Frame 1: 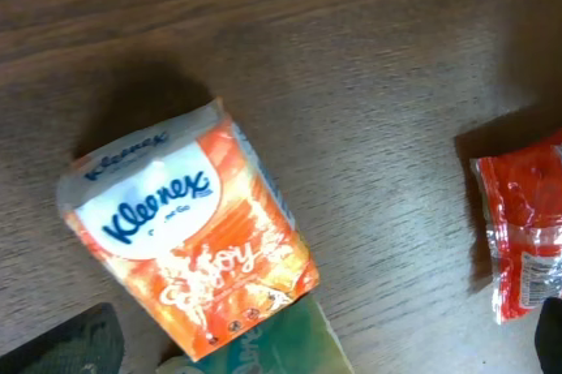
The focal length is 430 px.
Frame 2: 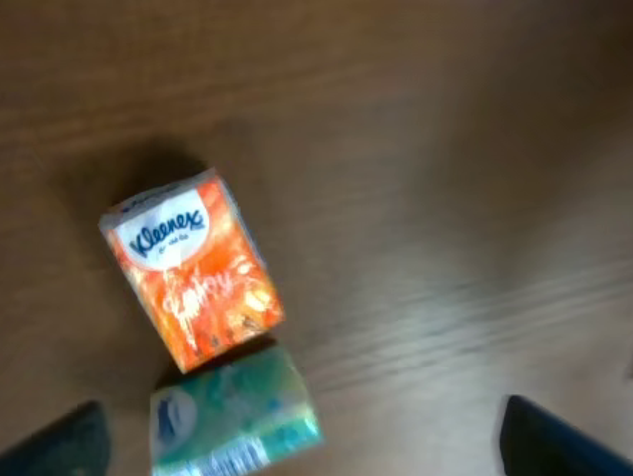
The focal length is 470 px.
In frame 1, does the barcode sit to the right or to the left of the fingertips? Right.
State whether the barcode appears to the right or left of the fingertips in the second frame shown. Left.
